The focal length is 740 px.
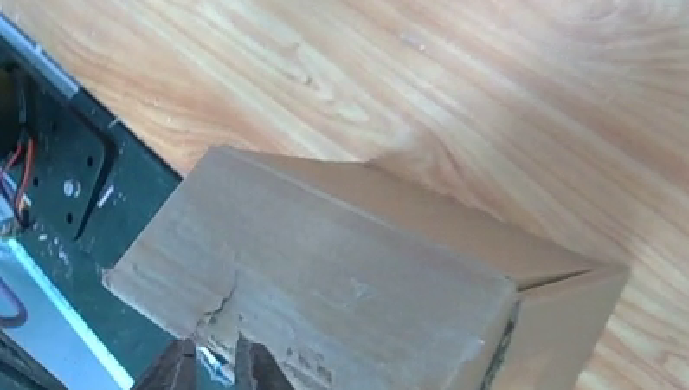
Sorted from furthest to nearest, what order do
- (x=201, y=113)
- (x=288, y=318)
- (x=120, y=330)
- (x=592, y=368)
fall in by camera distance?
(x=120, y=330)
(x=201, y=113)
(x=592, y=368)
(x=288, y=318)

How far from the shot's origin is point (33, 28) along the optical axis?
0.457 meters

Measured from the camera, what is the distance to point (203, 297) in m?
0.209

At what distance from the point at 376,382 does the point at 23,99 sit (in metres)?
0.345

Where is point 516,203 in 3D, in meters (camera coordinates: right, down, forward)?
(0.063, 0.004, 0.295)

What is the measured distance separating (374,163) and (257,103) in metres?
0.071

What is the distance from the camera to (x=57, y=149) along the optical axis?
43.3 centimetres

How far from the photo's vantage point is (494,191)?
0.299m

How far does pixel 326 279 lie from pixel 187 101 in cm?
21.3

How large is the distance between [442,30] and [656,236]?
0.362 feet

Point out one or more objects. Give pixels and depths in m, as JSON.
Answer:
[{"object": "box", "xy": [354, 297], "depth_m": 0.195}]

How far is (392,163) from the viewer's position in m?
0.323

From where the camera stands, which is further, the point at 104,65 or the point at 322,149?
the point at 104,65

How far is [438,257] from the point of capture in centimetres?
19.5

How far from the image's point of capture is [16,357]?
5.34 inches

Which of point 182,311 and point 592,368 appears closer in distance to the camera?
point 182,311

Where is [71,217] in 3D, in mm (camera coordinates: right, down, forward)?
(-166, 13, 434)

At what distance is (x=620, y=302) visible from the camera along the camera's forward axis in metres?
0.276
